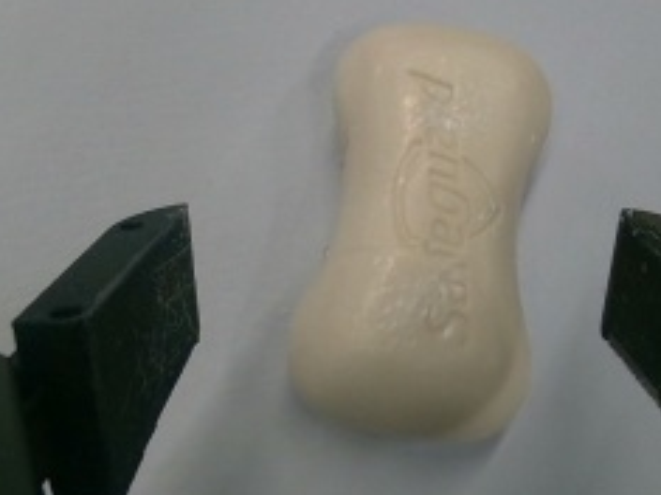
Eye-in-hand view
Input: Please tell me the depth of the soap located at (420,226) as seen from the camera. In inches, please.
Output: About 4.7 inches.
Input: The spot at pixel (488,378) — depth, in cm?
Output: I'd say 11.6 centimeters.
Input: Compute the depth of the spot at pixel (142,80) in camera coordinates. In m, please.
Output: About 0.162 meters.
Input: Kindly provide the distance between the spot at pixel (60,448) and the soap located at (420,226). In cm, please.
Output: Best guess: 7.4 centimeters.
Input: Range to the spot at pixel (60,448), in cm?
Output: Somewhere near 7.6 centimeters.
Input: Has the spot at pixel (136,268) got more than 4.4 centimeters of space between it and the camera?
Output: Yes
